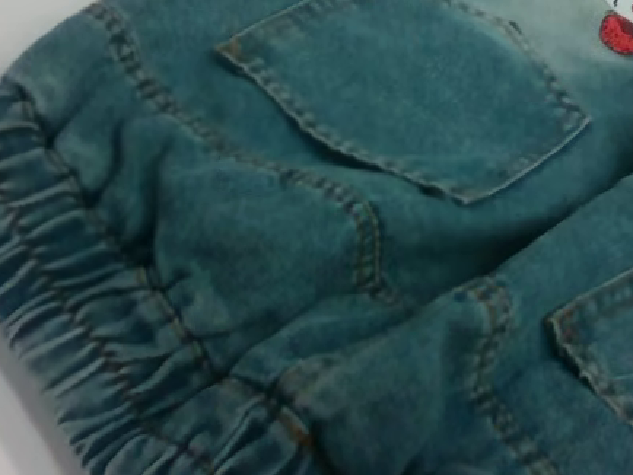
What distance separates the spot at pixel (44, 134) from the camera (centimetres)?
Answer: 26.1
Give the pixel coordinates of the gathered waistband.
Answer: (82, 311)
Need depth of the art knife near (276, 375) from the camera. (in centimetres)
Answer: Not in this picture
